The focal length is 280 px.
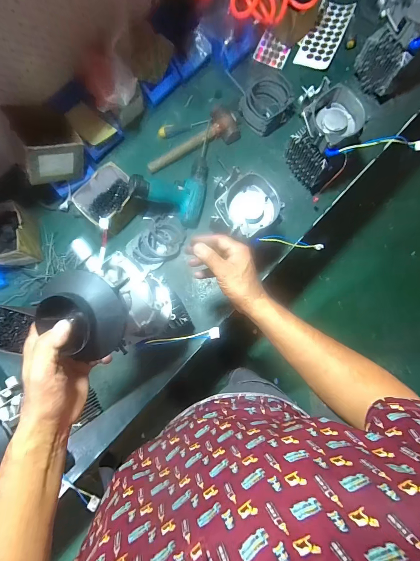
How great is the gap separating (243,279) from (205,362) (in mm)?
1207

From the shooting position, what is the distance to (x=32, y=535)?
0.903 ft

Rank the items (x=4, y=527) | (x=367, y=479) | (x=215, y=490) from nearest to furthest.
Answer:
(x=367, y=479), (x=215, y=490), (x=4, y=527)

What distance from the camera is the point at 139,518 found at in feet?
0.838

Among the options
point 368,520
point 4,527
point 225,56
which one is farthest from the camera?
point 225,56

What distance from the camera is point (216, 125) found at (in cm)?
77.8

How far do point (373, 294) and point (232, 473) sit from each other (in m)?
1.455

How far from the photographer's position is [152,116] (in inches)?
32.58

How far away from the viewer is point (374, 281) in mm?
1445

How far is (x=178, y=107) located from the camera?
0.835 m

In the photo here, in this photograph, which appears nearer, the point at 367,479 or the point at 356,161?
the point at 367,479

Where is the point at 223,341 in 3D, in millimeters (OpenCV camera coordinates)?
(71, 330, 1503)

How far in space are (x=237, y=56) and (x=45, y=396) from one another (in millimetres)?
971

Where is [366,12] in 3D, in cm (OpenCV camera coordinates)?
(47.8, -81.6, 85.2)

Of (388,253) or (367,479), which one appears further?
(388,253)

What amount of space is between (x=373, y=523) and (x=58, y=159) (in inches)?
32.29

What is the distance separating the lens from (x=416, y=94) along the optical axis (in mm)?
806

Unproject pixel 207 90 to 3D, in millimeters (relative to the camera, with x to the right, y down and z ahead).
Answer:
(-8, -567, 832)

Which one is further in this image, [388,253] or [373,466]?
[388,253]

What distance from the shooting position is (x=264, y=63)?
83.4cm

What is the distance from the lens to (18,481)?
0.904ft

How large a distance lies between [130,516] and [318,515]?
0.183 meters

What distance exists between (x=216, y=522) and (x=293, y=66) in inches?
42.00
